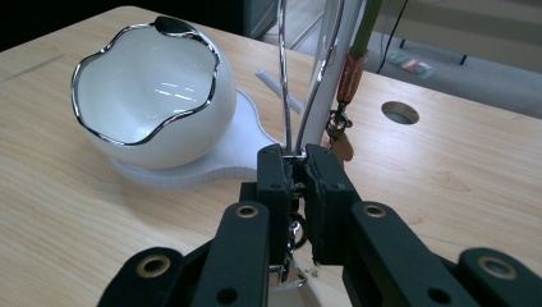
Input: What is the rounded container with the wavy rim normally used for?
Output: Holding food or small items
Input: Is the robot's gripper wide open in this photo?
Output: No, its two fingers are close together.
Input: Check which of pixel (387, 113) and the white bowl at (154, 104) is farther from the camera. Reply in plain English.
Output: My answer is pixel (387, 113).
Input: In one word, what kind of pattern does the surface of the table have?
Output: Woodgrain
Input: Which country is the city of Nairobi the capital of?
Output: Nairobi is the capital of Kenya.
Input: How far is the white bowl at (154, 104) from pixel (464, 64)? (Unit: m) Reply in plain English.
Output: Around 2.202 meters.
